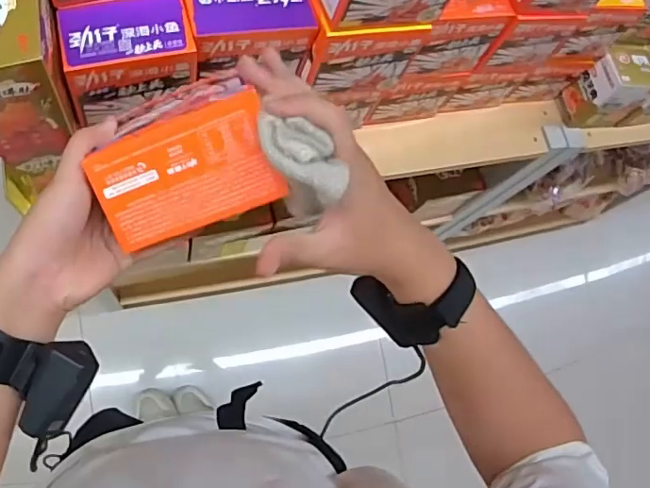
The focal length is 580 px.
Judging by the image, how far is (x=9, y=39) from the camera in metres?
0.376

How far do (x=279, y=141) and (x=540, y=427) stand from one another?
307 mm

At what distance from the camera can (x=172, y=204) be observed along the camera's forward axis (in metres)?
0.360

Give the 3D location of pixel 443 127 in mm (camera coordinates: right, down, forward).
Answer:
(176, -161, 814)

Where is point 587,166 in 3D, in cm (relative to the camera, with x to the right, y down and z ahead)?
(63.6, -16.9, 127.0)

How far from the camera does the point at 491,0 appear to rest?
598mm

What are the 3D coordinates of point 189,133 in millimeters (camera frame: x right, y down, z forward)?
(-82, -69, 347)

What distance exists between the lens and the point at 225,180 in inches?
14.17

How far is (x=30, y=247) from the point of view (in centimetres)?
33.1

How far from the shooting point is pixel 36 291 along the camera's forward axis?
0.337 meters

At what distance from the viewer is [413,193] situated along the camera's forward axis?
3.464 ft

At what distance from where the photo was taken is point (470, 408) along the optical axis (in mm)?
432

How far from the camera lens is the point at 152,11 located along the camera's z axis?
485mm
